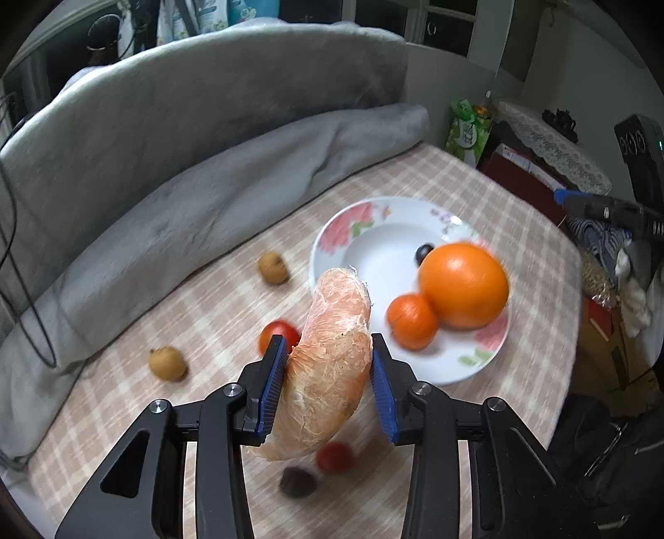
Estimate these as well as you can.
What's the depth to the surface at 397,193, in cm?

30.2 cm

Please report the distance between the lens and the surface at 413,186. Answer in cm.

31.5 cm

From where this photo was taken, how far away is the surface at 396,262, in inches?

9.1 in

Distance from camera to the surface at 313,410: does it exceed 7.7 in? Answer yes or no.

no

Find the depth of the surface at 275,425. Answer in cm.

9.4 cm

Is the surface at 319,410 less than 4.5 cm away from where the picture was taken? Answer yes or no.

no

